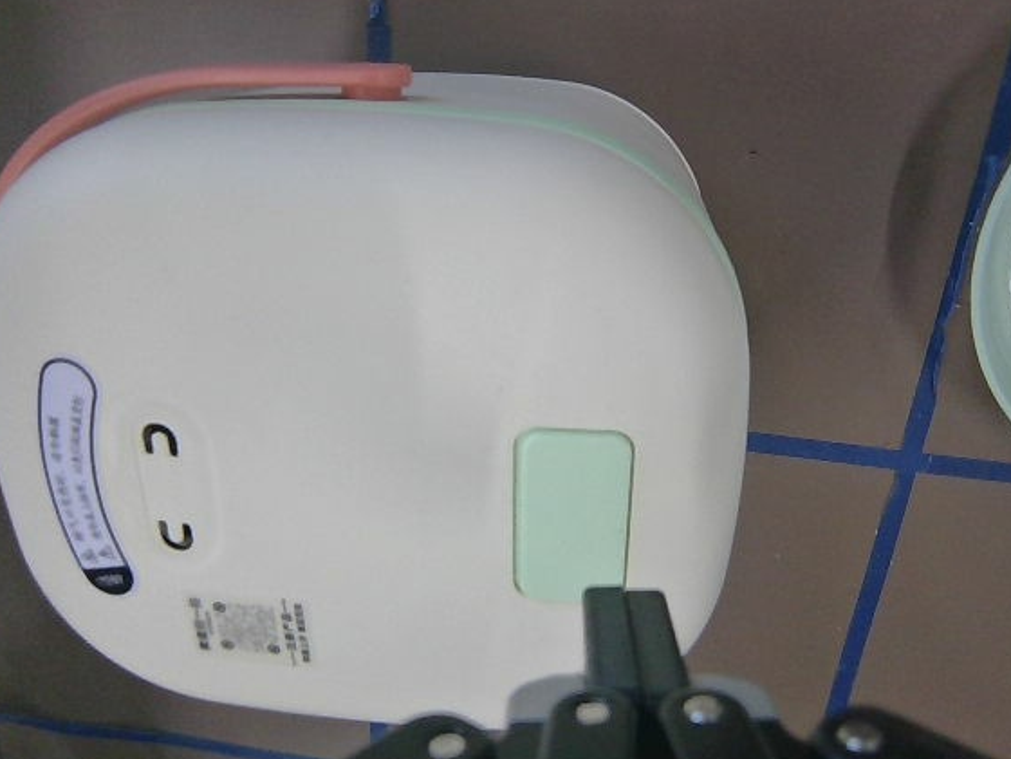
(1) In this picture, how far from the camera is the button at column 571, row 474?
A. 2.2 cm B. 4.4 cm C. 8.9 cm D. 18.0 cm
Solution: D.
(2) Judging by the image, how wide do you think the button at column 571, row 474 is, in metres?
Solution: 0.025 m
